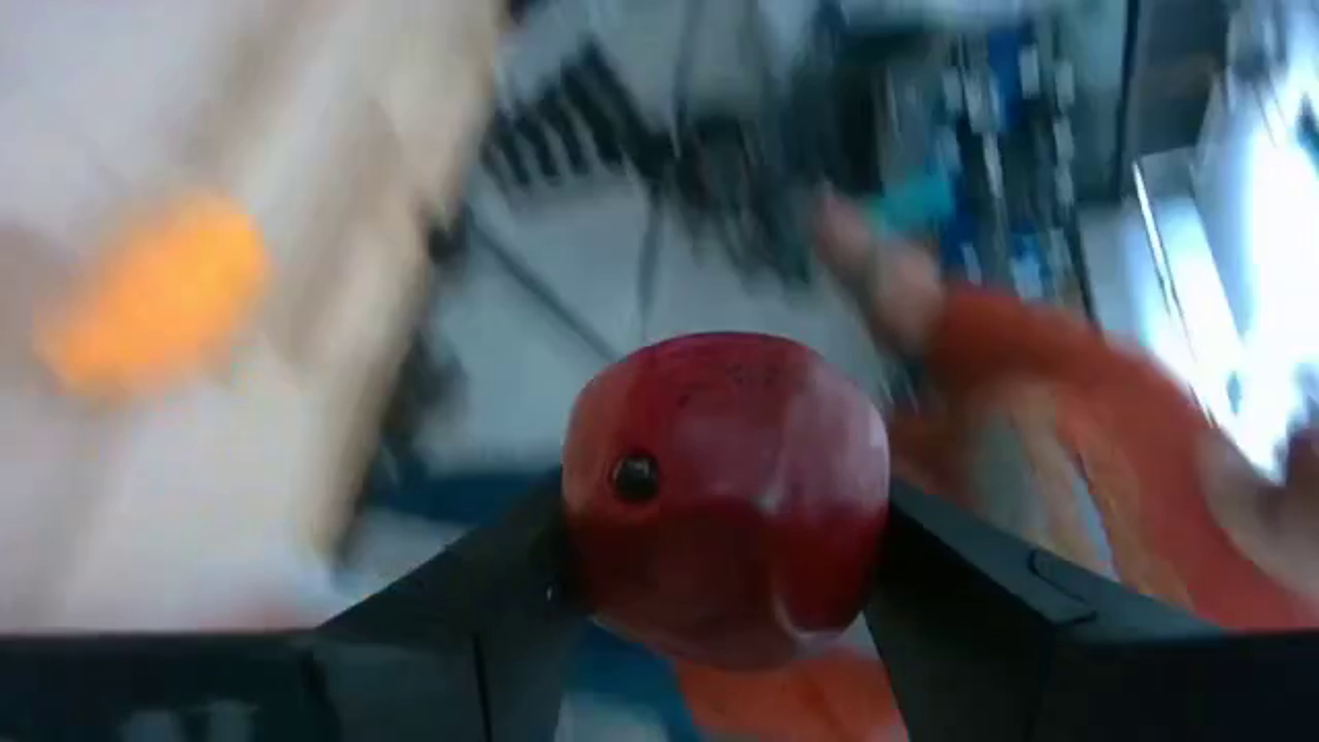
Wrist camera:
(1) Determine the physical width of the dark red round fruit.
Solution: Edge to edge, the dark red round fruit spans 1.6 inches.
